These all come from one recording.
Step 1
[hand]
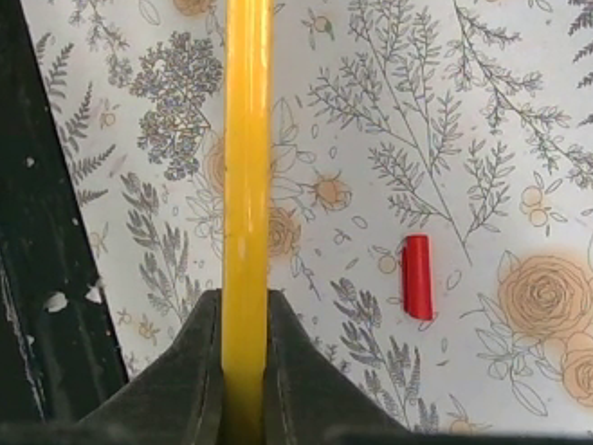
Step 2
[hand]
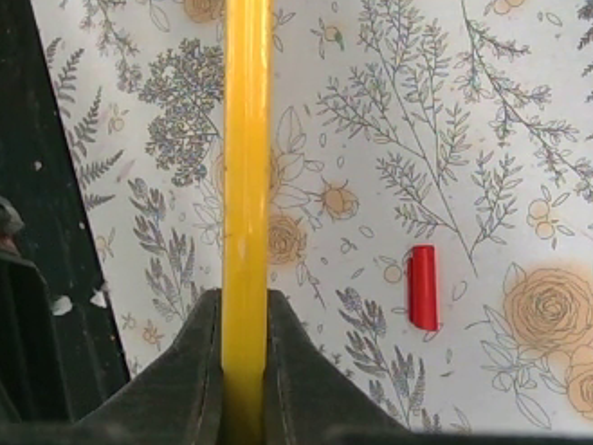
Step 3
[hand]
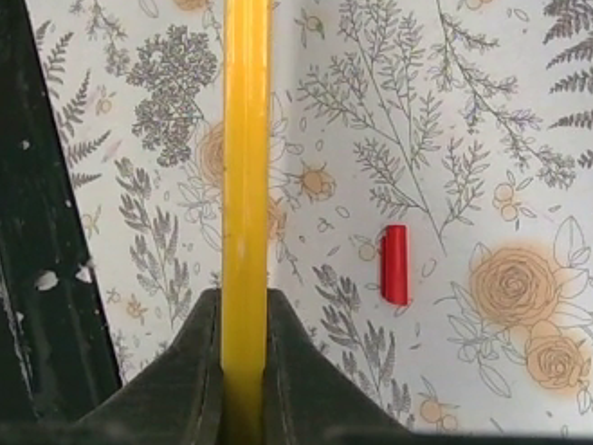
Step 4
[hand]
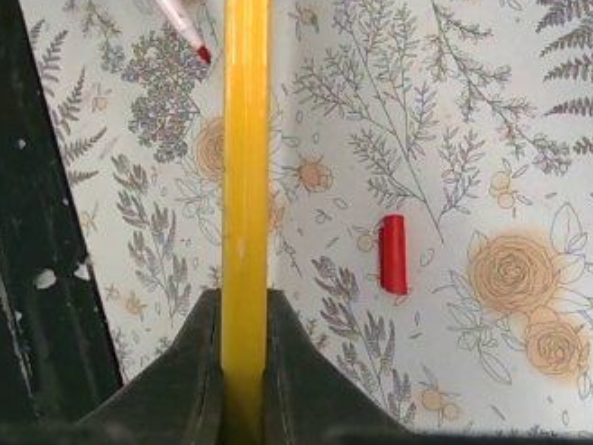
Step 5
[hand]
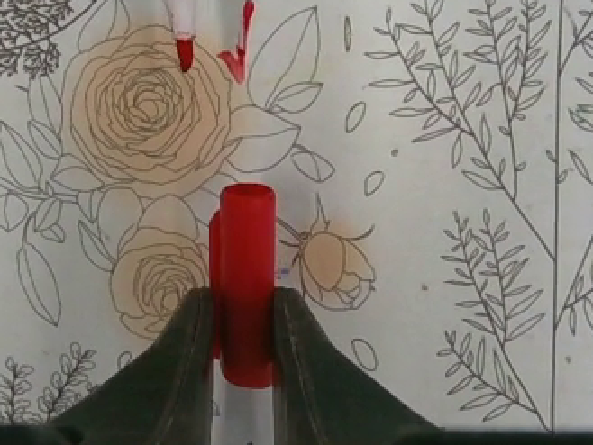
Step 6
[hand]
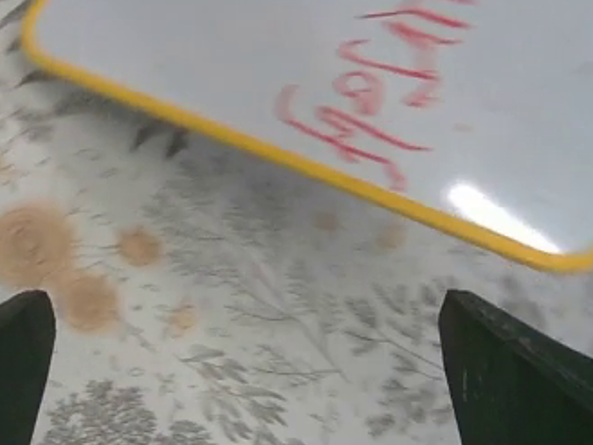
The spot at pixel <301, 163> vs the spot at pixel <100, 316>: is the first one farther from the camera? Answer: Nope
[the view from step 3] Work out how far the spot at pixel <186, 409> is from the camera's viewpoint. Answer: Close to 84 mm.
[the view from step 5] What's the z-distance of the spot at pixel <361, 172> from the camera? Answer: 162 mm or so.
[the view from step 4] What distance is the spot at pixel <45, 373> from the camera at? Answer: About 443 mm from the camera.
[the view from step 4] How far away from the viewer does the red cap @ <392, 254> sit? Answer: About 376 mm.
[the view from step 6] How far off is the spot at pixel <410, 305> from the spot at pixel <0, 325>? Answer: 333 mm or so.
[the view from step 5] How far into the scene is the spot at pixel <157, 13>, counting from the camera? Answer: The depth is 161 mm.
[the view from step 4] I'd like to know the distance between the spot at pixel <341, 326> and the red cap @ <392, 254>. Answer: Around 50 mm, point to point.
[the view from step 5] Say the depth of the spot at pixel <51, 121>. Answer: The depth is 163 mm.
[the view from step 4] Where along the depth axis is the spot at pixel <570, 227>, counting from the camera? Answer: Maybe 361 mm.
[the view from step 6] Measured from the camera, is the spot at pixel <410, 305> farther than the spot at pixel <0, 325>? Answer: Yep
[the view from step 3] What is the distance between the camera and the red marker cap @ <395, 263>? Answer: Around 374 mm.
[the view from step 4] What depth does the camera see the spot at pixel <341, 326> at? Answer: It's 391 mm away.
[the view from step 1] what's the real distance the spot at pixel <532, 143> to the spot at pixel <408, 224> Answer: Around 71 mm, point to point.
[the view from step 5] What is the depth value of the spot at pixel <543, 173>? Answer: Around 162 mm.
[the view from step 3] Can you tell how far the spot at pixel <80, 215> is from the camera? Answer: The depth is 440 mm.
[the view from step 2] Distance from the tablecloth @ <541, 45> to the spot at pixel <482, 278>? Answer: About 116 mm apart.
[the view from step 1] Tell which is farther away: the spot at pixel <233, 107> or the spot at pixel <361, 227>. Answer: That would be the spot at pixel <361, 227>.
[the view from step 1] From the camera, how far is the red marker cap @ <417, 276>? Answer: Depth: 353 mm.
